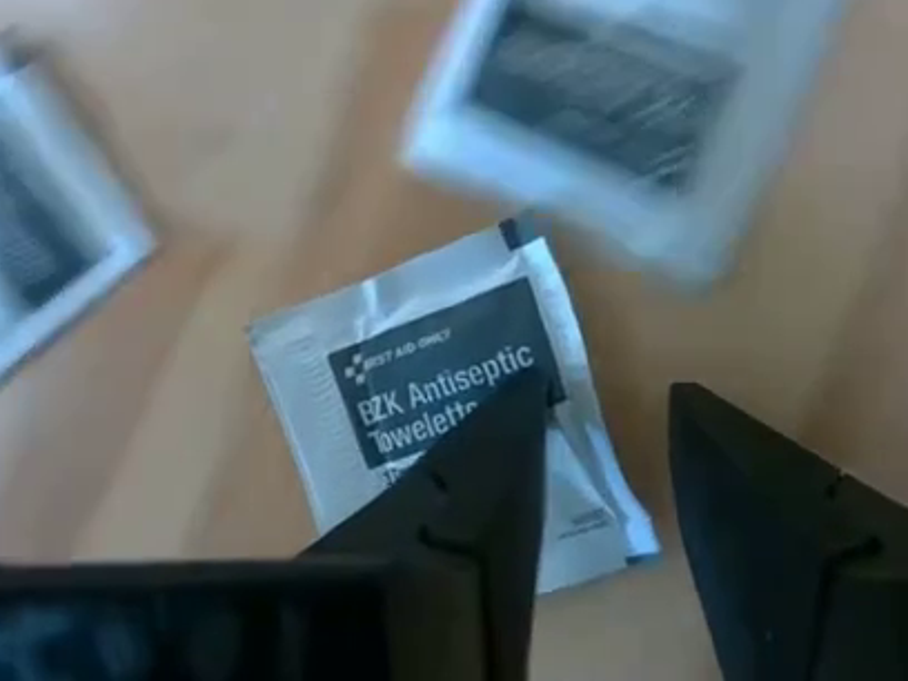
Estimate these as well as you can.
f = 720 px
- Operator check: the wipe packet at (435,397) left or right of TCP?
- left
